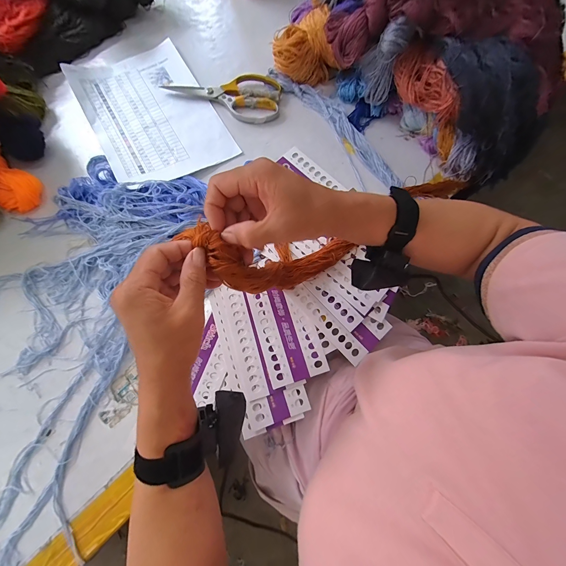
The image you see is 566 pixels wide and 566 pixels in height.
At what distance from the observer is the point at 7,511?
0.339m

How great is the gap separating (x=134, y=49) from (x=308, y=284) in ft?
1.937

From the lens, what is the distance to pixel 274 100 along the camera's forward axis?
0.499m

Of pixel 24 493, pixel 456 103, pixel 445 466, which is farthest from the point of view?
pixel 456 103

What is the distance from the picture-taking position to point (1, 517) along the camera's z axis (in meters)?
0.336

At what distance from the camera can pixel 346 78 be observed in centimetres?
50.7

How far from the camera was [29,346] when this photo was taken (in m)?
0.380

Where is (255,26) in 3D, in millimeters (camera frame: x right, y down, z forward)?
(-57, -536, 563)

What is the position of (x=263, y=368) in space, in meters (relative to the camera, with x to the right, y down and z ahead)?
(-0.027, 0.121, 0.382)

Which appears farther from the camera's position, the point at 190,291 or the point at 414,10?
the point at 414,10

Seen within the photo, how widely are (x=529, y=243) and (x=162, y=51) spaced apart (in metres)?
0.688

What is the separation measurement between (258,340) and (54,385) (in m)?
0.291

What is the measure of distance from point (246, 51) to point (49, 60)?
0.366 meters

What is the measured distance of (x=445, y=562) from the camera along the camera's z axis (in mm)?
142

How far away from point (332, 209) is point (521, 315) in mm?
188

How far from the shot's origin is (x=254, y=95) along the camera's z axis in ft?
1.634

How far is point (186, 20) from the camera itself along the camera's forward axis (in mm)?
562

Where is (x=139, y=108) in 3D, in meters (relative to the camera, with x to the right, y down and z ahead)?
(-0.267, -0.324, 0.501)

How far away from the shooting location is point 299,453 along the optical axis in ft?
1.346

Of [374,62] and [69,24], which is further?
[69,24]

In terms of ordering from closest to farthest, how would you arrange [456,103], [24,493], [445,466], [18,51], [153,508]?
[445,466] → [153,508] → [24,493] → [456,103] → [18,51]

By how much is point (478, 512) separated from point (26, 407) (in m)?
0.507

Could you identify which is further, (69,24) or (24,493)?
(69,24)
